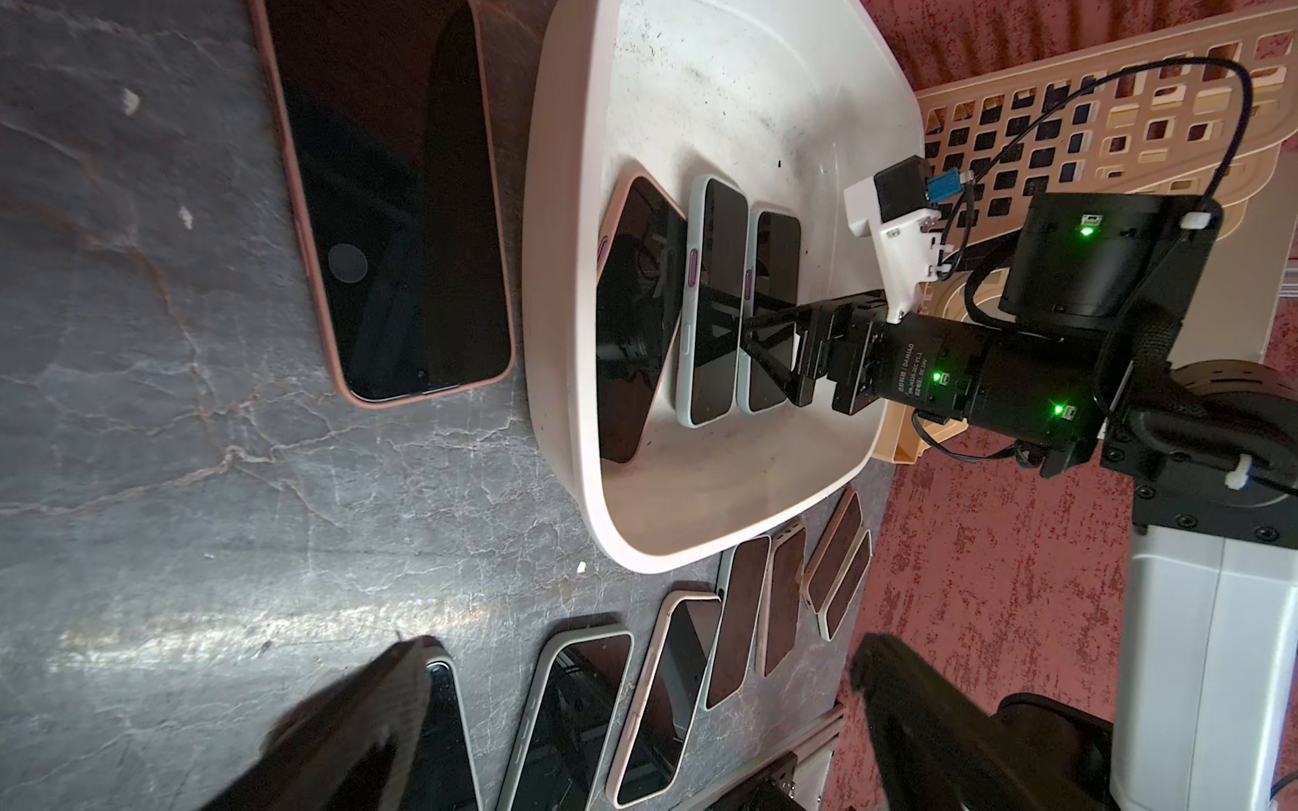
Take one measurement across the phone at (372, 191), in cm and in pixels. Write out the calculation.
Physical span ≈ 7.6 cm
Edge pixels: (292, 208), (494, 167)
Span in pixels = √((494 − 292)² + (208 − 167)²) = 206 px
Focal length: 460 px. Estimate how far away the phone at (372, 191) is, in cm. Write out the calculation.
Distance = focal length × physical span / span in pixels = 460 × 7.6 / 206 = 17.0 cm
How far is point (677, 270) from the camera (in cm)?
29.1
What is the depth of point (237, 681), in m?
0.168
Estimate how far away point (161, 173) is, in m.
0.133
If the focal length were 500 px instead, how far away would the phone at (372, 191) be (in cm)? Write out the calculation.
Distance = focal length × physical span / span in pixels = 500 × 7.6 / 206 = 18.4 cm
